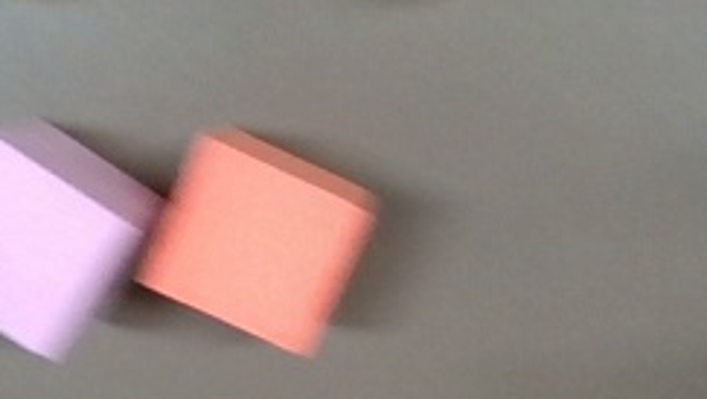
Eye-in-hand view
> Turn this picture upside down. Is the orange block @ <260, 237> then on the right or left of the pale lilac block @ <27, 231>?
left
> Suppose the frame were flipped horizontally; would the orange block @ <260, 237> then be rightward of the pale lilac block @ <27, 231>?
no
